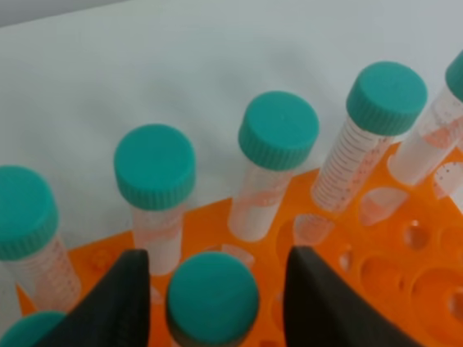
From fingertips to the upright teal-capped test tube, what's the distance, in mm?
23
